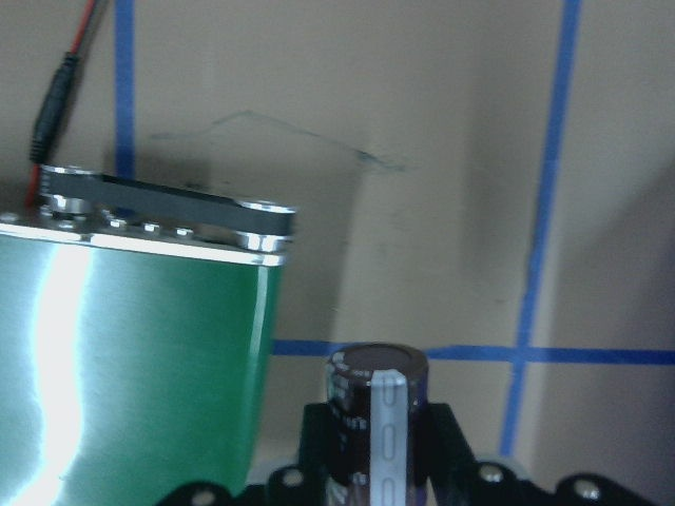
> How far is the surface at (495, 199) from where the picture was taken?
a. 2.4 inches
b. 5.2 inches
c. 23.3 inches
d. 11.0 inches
d. 11.0 inches
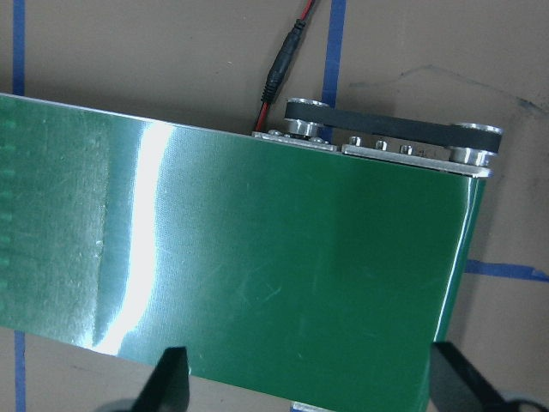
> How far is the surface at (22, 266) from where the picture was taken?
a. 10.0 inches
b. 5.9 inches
a. 10.0 inches
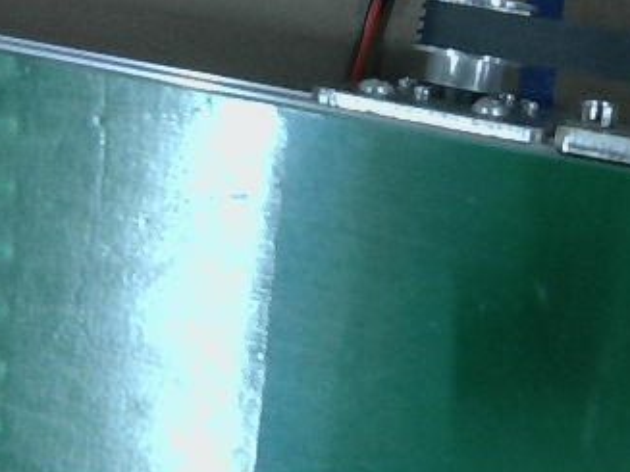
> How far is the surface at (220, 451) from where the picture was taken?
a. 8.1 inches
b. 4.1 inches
a. 8.1 inches
